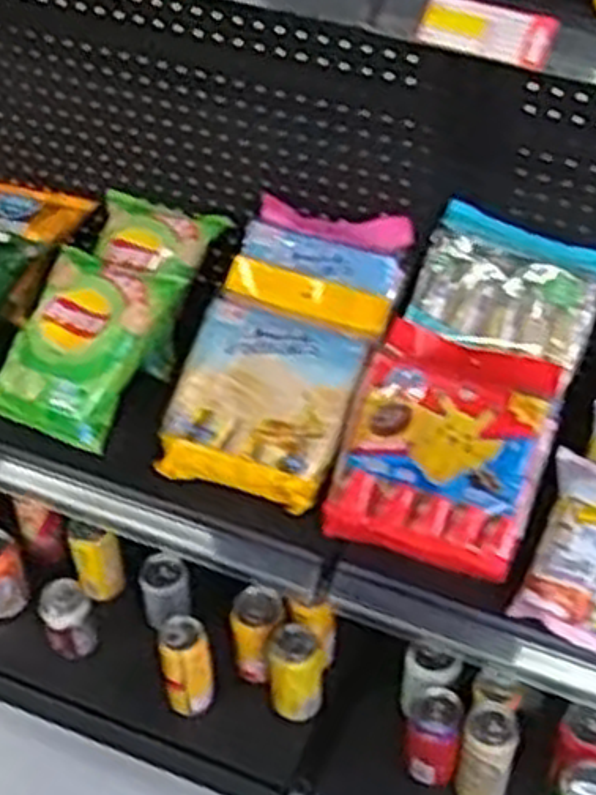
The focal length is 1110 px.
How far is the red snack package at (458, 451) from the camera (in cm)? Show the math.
Edges: (477, 347), (413, 561)
Actual size ~ 23.0 cm
Apparent size = sqrt((477 - 413)**2 + (561 - 347)**2) = 223 px
Distance from the camera = focal length * actual size / apparent size = 1110 * 23.0 / 223 = 114.5 cm
